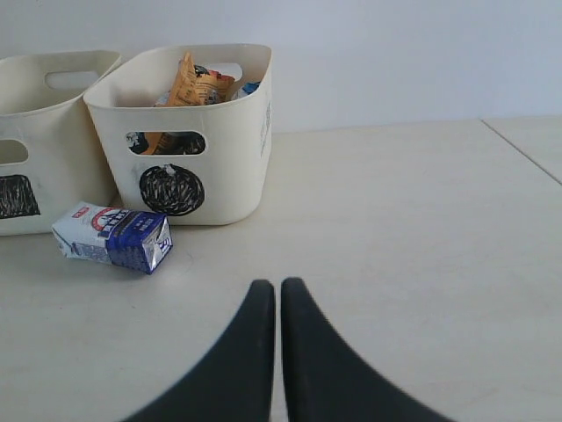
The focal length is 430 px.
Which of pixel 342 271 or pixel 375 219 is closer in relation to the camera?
pixel 342 271

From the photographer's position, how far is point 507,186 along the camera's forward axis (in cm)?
52.8

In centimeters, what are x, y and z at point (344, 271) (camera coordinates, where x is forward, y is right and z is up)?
(41.3, 6.1, -7.5)

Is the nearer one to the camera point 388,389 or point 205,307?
point 388,389

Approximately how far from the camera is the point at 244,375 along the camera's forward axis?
0.235 ft

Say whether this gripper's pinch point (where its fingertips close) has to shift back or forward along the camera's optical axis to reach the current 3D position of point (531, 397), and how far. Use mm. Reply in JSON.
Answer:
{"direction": "forward", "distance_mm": 176}

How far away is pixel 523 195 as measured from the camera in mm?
511

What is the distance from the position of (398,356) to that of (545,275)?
0.566 ft

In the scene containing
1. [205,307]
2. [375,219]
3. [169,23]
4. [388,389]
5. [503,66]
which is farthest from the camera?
[503,66]

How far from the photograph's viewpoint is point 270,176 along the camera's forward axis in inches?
22.83

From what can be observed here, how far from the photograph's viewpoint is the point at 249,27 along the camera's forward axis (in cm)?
61.0

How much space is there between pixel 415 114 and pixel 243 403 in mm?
692

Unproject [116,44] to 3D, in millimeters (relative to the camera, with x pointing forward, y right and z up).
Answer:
(613, -230, 208)

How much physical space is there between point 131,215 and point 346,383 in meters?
0.382

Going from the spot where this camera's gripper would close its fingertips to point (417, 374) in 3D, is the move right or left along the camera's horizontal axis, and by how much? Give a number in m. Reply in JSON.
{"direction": "right", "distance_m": 0.100}

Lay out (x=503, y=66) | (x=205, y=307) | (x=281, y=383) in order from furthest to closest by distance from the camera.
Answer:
(x=503, y=66)
(x=205, y=307)
(x=281, y=383)

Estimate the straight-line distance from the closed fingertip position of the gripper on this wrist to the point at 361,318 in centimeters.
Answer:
26.2

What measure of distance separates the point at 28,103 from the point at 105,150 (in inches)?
10.61

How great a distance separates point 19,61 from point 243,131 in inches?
15.28

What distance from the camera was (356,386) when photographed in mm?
69

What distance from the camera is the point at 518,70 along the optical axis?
0.668m

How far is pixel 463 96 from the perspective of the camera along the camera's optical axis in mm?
686

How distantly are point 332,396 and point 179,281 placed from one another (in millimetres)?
364

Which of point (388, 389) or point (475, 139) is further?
point (475, 139)

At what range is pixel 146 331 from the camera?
362mm

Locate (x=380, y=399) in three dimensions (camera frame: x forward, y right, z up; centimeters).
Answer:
(6.4, 1.5, -3.1)

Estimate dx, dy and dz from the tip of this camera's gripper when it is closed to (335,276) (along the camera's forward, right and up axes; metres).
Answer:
(0.287, 0.052, -0.047)
